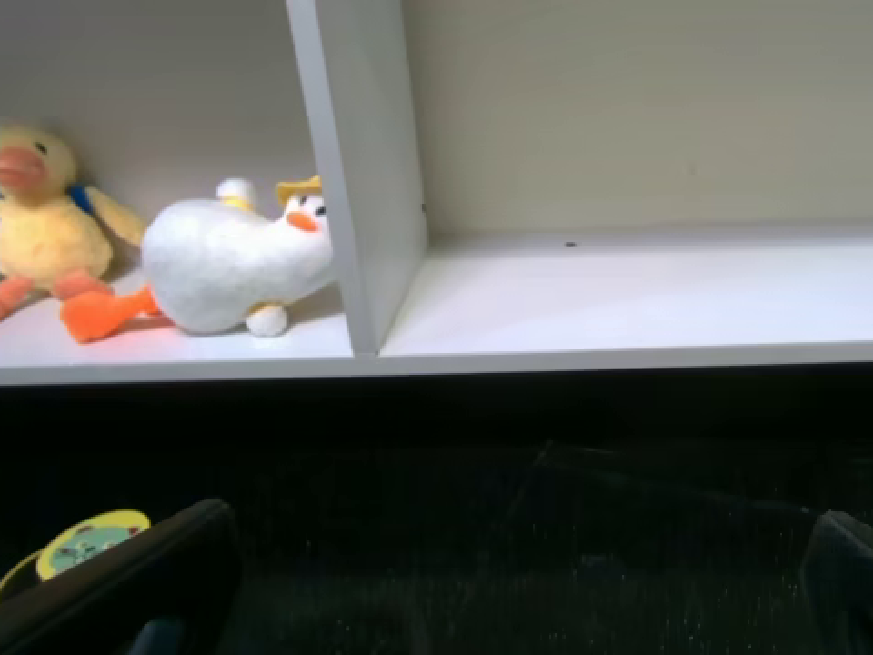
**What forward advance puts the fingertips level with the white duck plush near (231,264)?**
22.7 centimeters.

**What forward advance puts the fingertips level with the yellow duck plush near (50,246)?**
28.6 centimeters.

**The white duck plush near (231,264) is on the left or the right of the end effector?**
Left.

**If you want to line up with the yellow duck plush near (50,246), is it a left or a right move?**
Left.

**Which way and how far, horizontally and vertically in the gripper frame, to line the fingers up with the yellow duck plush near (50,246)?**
31.3 centimeters to the left / 5.8 centimeters down.

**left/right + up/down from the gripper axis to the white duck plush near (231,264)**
16.3 centimeters to the left / 4.7 centimeters down.

